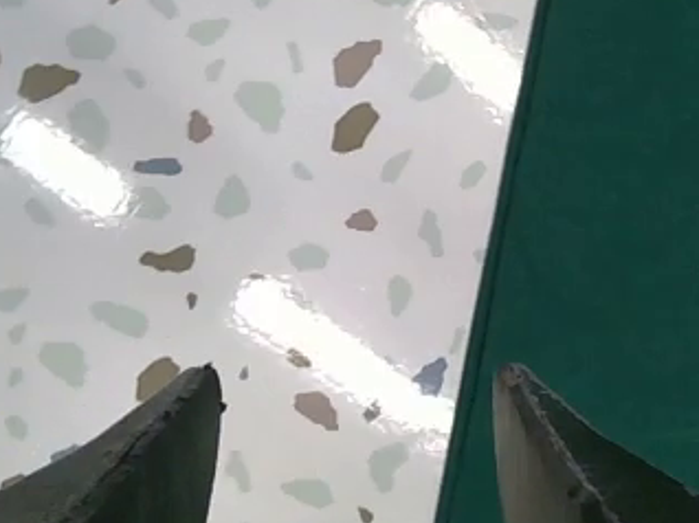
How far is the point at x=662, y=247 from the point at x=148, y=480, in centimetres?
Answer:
26.4 cm
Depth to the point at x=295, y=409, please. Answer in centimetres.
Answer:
33.3 cm
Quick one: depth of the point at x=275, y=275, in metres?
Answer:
0.318 m
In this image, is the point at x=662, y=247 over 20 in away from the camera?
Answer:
no
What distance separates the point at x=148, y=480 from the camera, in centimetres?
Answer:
10.5 cm
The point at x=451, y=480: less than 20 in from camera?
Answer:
yes
